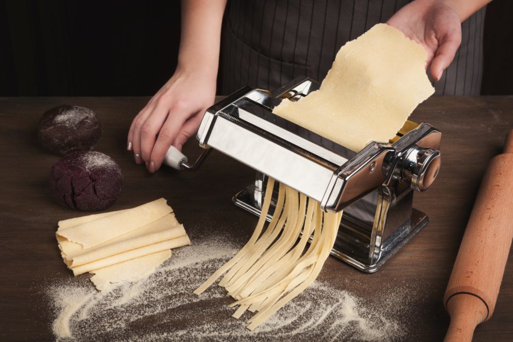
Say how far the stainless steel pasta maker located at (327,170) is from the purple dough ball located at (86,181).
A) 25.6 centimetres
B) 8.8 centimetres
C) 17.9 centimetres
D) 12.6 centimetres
A
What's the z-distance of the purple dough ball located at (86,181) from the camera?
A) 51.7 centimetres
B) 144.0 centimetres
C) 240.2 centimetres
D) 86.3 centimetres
D
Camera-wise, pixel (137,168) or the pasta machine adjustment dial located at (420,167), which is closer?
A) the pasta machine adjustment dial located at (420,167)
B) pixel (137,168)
A
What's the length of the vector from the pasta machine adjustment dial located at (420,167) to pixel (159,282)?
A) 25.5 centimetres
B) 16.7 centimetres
A
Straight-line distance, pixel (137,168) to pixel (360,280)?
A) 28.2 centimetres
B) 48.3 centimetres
A
